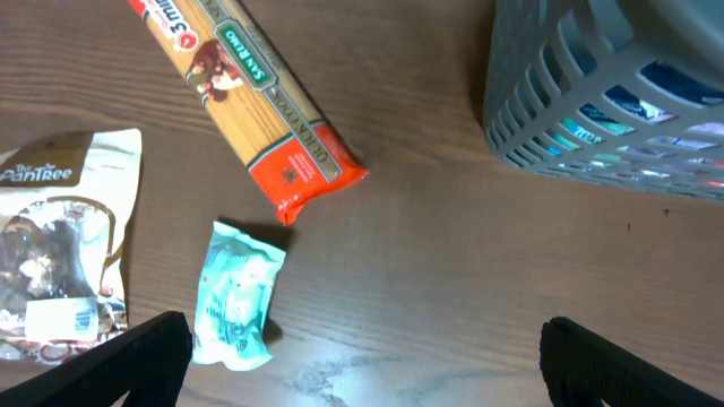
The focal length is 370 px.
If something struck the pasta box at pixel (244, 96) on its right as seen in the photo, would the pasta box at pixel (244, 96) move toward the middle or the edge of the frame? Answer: The edge
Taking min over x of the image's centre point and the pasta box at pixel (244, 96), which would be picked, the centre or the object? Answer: The object
